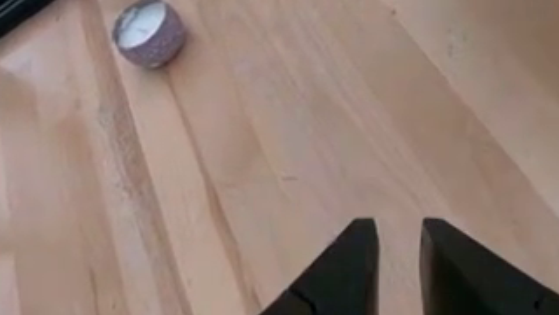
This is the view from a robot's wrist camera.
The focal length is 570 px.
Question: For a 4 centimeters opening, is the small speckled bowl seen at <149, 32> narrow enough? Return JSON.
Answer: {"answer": false}

